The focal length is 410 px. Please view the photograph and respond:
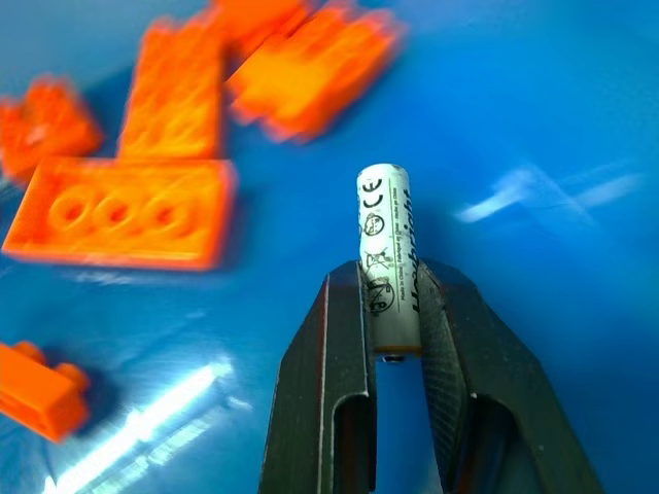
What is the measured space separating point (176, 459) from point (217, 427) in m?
0.013

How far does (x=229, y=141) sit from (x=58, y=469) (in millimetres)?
108

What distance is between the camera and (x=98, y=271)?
0.124 metres

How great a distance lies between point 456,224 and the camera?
120 millimetres

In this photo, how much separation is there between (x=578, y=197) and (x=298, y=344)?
9.9 centimetres

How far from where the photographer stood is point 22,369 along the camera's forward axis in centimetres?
10.3

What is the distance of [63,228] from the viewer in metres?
0.122

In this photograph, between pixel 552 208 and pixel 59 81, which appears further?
pixel 59 81

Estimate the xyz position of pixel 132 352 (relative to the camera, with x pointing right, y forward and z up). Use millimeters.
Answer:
(-56, 116, -30)

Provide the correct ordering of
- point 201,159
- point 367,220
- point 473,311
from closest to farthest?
point 473,311 → point 367,220 → point 201,159

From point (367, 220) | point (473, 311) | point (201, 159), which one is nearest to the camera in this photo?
point (473, 311)

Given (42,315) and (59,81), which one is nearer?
(42,315)

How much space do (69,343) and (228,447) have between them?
0.057m

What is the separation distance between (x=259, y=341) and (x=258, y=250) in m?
0.027

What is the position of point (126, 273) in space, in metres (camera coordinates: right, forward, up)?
(-0.061, 0.123, -0.008)

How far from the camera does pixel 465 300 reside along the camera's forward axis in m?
0.074

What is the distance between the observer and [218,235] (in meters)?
0.121

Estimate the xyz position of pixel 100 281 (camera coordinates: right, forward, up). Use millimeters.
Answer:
(-69, 123, -11)

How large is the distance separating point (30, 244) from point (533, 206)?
151 mm

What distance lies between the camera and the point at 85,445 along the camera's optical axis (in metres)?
0.107

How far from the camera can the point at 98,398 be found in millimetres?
112

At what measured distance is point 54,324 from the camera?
4.74 inches
